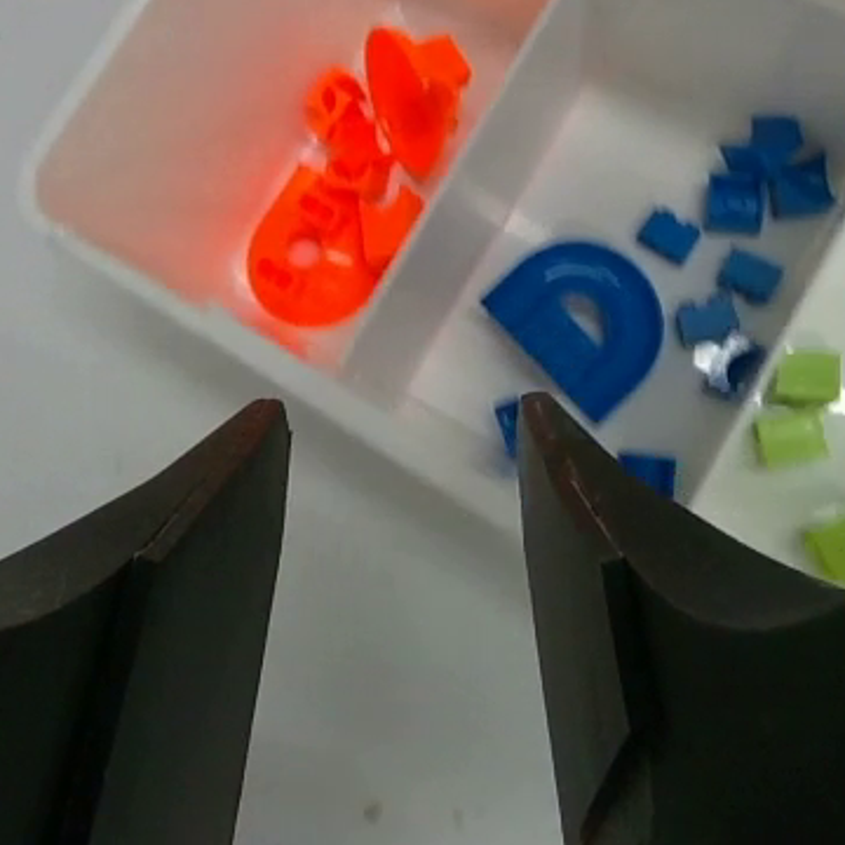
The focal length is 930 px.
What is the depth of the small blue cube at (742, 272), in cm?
25.7
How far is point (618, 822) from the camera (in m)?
0.077
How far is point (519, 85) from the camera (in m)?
0.238
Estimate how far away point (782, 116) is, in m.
0.261
